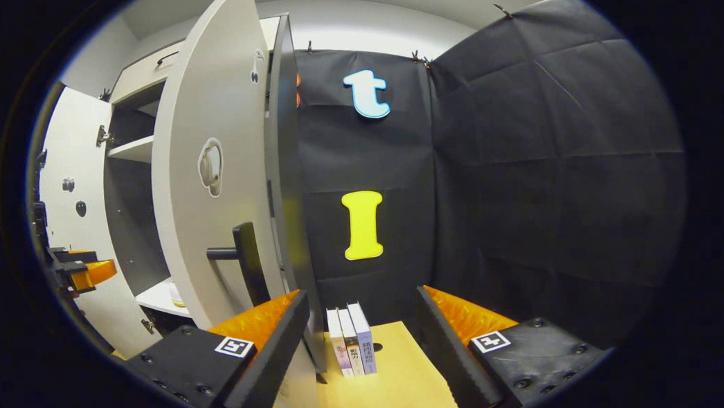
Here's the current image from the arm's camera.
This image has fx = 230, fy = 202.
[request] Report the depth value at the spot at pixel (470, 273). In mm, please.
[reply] Depth: 780 mm.
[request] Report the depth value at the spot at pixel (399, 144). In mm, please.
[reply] Depth: 948 mm.
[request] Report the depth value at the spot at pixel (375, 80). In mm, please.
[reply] Depth: 895 mm.
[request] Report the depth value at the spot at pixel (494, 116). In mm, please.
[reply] Depth: 599 mm.
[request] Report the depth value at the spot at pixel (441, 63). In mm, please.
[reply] Depth: 799 mm.
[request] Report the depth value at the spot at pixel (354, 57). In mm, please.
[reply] Depth: 872 mm.
